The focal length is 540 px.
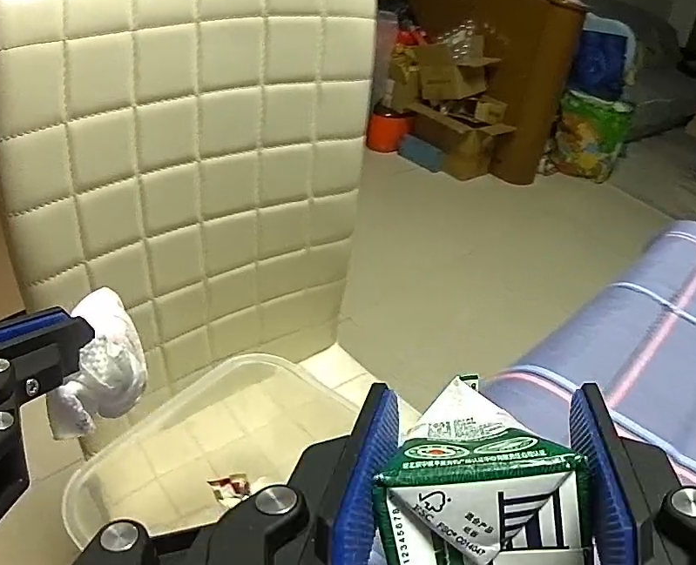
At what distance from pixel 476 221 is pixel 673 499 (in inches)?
80.87

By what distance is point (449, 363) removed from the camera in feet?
4.716

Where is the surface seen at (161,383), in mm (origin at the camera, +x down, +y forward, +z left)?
(114, 592, 221)

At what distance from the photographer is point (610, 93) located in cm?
241.0

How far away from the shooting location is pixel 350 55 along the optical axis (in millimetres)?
519

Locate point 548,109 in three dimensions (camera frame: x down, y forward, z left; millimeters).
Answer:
(-783, 2188, -868)

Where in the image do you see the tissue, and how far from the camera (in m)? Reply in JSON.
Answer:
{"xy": [106, 361], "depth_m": 0.177}

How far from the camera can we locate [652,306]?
39.9cm

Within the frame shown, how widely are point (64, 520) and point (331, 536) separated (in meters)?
0.380

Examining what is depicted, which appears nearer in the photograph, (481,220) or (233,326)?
(233,326)

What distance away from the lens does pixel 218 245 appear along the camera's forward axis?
1.807ft

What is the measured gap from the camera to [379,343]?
1476 mm

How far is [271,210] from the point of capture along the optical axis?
0.568 m

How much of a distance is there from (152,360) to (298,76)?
334 mm

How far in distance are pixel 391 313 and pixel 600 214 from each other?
1297 millimetres

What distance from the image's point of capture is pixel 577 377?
32.8cm

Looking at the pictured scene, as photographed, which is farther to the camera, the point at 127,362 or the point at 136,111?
the point at 136,111

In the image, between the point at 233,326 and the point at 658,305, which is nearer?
the point at 658,305

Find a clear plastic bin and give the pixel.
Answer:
[138, 456]
